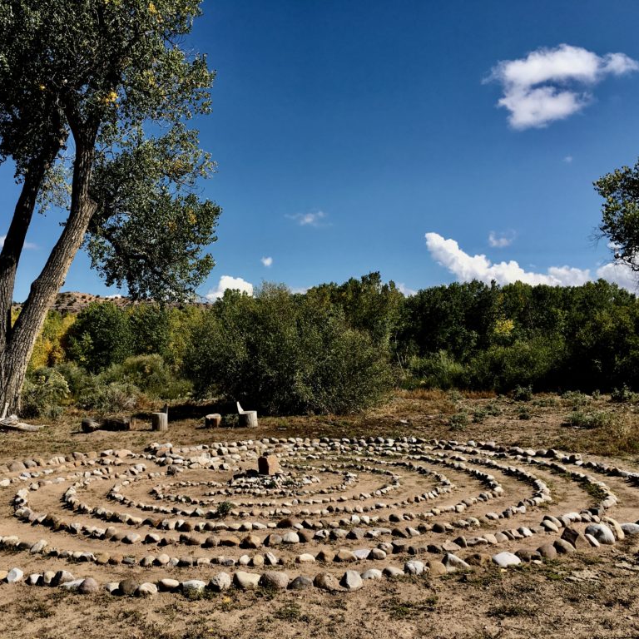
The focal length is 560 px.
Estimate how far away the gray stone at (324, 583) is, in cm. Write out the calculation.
Edges: (312, 583), (338, 583)
Actual size ≈ 23.0 cm
Size in pixels = 338 - 312 = 26 px
Depth = focal length * actual size / size in pixels = 560 * 23.0 / 26 = 495.4 cm
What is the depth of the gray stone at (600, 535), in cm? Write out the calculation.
Edges: (588, 524), (615, 542)
Actual size ≈ 34.7 cm
Size in pixels = sqrt((615 - 588)^2 + (542 - 524)^2) = 32 px
Depth = focal length * actual size / size in pixels = 560 * 34.7 / 32 = 607.2 cm
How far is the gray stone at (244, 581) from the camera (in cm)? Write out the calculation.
Edges: (232, 580), (259, 580)
Actual size ≈ 24.9 cm
Size in pixels = 259 - 232 = 27 px
Depth = focal length * actual size / size in pixels = 560 * 24.9 / 27 = 516.4 cm
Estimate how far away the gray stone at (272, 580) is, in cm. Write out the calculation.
Edges: (259, 580), (289, 580)
Actual size ≈ 27.7 cm
Size in pixels = 289 - 259 = 30 px
Depth = focal length * actual size / size in pixels = 560 * 27.7 / 30 = 517.1 cm
